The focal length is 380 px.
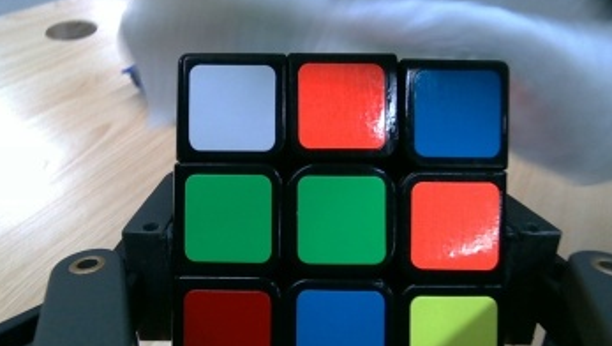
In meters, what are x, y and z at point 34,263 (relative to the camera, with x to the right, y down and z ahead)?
(-0.140, 0.047, 0.185)

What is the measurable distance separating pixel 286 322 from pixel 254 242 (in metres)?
0.016

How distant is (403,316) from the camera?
0.228ft

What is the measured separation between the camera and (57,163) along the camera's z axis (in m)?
0.239

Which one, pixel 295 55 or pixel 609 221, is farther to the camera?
pixel 609 221

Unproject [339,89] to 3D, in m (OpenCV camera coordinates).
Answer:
(0.006, -0.015, 0.070)

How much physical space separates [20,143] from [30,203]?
63 millimetres

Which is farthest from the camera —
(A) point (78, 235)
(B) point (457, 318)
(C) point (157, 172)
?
(C) point (157, 172)

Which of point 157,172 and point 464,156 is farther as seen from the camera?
point 157,172

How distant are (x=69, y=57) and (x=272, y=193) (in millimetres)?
361

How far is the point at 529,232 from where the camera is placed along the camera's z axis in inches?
3.00

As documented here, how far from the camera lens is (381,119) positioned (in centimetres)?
7.0

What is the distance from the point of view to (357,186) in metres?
0.070

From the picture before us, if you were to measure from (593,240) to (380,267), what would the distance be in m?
0.236

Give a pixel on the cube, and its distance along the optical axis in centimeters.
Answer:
[343,219], 7.0 centimeters

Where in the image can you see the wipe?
(399, 27)

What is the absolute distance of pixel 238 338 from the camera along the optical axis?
7.0 centimetres

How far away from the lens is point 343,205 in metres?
0.070

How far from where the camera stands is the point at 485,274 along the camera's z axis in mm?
70
